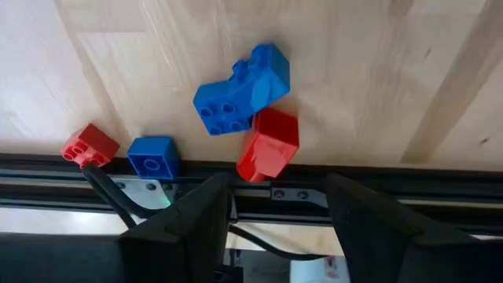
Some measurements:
1. From the wrist camera's view, on which side of the gripper, right or left, could another object sit while sharing the blue block @ [152, 152]'s side?
Options: right | left
left
2. In a horizontally flipped copy of this photo, which side of the blue block @ [152, 152] would the red block @ [271, 140] be on: right or left?
Options: right | left
left
